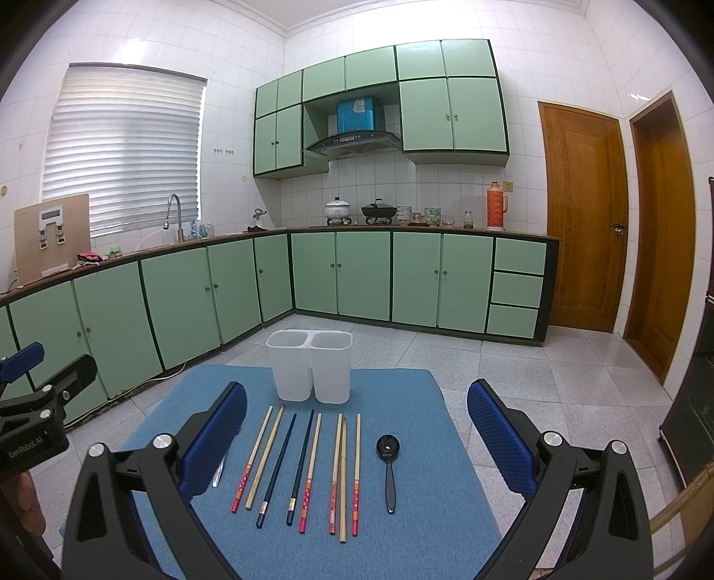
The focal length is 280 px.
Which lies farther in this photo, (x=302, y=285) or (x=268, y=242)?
(x=302, y=285)

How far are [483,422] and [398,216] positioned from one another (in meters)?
2.069

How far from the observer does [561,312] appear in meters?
1.985

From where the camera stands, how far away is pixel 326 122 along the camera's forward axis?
2367 mm

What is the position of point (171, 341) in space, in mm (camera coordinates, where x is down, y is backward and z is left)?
(227, -1383, 1135)

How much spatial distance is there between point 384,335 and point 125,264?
179.8cm

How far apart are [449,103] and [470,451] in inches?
84.69

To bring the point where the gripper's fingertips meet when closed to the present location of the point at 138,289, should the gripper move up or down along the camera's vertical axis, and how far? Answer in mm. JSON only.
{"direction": "up", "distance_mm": 119}

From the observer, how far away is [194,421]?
0.077 meters

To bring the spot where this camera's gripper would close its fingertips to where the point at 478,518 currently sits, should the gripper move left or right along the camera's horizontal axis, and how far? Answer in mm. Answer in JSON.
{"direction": "right", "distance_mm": 150}

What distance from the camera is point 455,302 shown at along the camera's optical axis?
73.71 inches

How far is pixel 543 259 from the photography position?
1.505 metres

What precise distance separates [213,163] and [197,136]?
12.38 inches

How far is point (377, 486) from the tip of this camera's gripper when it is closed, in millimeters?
280

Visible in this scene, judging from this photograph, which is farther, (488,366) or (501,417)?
(488,366)

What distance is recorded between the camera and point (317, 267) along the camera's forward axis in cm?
230.3

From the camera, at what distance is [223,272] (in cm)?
170.5

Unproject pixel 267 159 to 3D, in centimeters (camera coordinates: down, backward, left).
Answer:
(-142.0, -230.8, 87.6)

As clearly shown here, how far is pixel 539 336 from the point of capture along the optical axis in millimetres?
1649

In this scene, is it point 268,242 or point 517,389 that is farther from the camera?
point 268,242

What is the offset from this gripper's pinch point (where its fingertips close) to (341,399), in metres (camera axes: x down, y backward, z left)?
(0.142, -0.362, 0.032)

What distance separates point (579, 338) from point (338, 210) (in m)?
2.379

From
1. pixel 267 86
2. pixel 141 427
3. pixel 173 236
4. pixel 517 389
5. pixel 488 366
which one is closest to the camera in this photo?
pixel 141 427

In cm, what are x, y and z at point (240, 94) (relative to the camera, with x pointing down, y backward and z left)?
(-212.5, -197.9, 118.9)

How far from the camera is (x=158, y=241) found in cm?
162.5

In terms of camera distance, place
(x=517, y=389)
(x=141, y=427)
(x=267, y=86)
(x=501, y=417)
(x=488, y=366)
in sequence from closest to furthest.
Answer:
(x=501, y=417)
(x=141, y=427)
(x=517, y=389)
(x=488, y=366)
(x=267, y=86)
